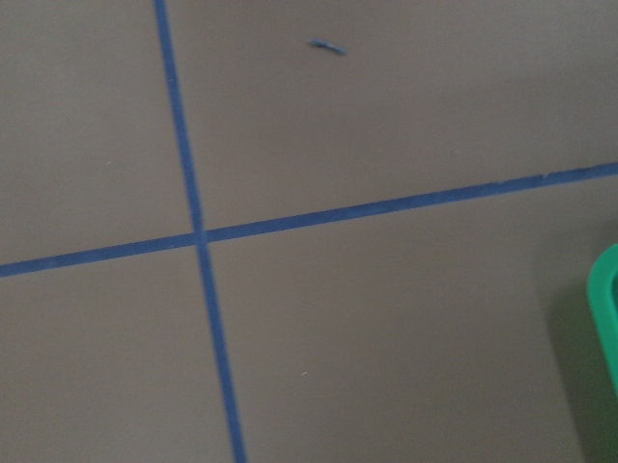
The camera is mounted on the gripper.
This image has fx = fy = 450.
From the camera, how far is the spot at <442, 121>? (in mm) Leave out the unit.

345

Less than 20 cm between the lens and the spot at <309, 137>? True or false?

False

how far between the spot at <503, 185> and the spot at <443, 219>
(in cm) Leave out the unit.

5.1

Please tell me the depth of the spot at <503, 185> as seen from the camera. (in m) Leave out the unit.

0.337

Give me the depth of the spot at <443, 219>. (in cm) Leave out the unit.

33.9

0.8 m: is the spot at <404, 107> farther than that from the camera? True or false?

False

